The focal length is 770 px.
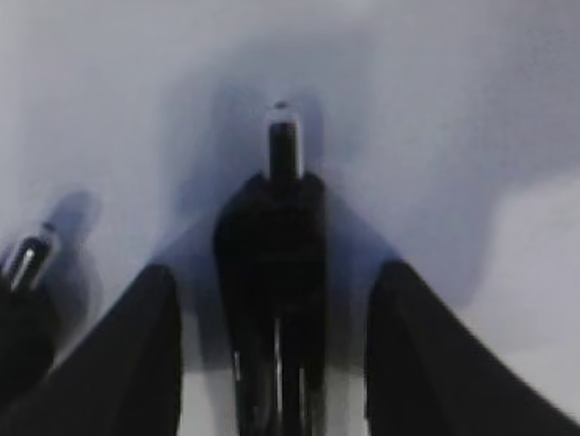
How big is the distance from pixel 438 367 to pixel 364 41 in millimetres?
42

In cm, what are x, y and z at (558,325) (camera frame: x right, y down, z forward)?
(4.1, 1.6, 12.3)

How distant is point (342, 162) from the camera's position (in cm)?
10.9

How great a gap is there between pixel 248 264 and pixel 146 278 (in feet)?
0.049

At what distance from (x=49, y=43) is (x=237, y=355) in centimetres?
5.3

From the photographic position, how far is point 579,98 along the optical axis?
10.5 centimetres

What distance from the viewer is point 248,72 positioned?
103 millimetres

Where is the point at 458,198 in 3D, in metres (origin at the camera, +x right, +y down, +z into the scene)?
(0.024, -0.003, 0.112)

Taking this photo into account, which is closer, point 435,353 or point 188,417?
point 435,353

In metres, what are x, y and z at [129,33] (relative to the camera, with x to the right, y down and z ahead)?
(-0.021, -0.024, 0.100)

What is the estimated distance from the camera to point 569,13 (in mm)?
99

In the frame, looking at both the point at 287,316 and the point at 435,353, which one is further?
the point at 287,316

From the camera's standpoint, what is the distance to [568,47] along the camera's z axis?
10.1 centimetres

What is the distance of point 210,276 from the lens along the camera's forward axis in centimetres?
11.9

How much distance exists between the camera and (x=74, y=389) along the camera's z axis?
0.085 metres

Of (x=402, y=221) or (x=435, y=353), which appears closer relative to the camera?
(x=435, y=353)

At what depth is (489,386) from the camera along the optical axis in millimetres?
85

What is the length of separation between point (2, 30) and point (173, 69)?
0.075 ft

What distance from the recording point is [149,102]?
0.105 m

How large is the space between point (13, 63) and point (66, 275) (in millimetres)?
34

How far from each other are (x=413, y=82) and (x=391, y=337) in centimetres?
3.4
